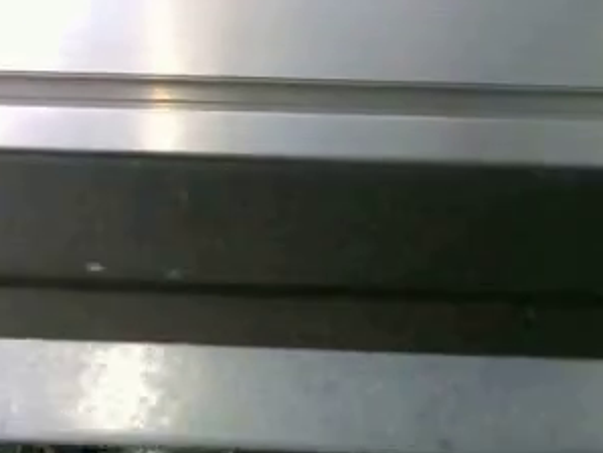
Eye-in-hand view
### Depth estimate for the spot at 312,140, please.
22.9 centimetres

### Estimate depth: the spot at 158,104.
23.3 centimetres

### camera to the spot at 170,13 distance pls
23.1 centimetres

